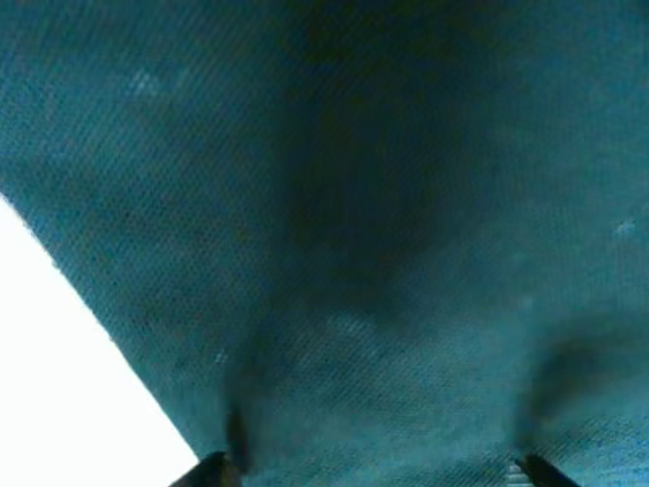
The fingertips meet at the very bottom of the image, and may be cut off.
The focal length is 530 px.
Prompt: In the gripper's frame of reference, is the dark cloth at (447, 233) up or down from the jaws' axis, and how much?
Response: up 0.045 metres

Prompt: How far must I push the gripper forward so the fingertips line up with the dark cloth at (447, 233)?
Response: 0.007 metres

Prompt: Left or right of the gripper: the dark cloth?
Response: right

